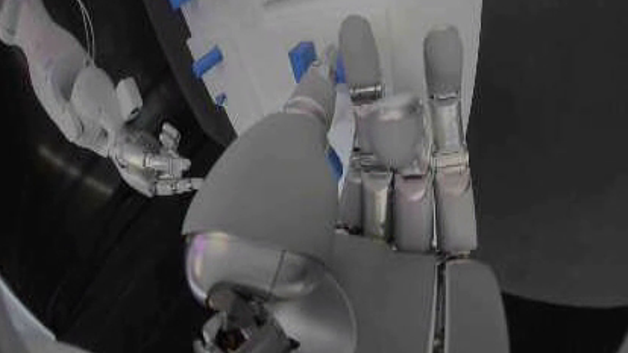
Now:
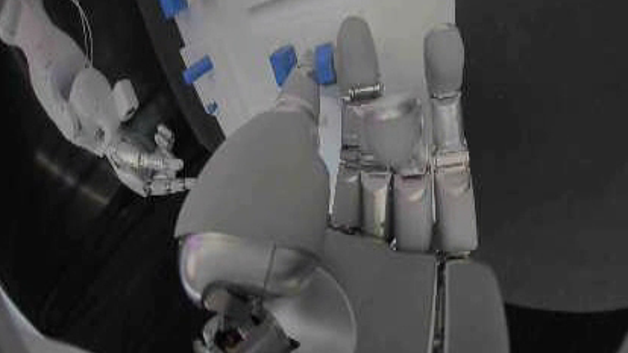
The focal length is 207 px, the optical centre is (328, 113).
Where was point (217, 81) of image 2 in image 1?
[228, 73]
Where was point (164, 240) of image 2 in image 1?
[167, 234]
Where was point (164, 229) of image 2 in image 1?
[166, 221]
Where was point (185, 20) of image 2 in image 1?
[193, 11]
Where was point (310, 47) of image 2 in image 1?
[331, 44]
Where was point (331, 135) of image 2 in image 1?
[345, 133]
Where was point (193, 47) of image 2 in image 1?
[201, 39]
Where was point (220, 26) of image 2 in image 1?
[232, 19]
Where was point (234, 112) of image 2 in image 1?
[246, 107]
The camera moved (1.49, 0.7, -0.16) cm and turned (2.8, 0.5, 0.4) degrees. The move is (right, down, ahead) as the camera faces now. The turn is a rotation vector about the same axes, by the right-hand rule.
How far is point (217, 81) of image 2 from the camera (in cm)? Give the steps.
Same point in image 1: (228, 73)
Lens distortion: too large to triangulate
Depth by eye ≈ 27.1 cm
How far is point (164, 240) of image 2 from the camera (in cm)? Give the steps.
Same point in image 1: (167, 234)
Lens distortion: too large to triangulate
Depth by eye ≈ 78.0 cm
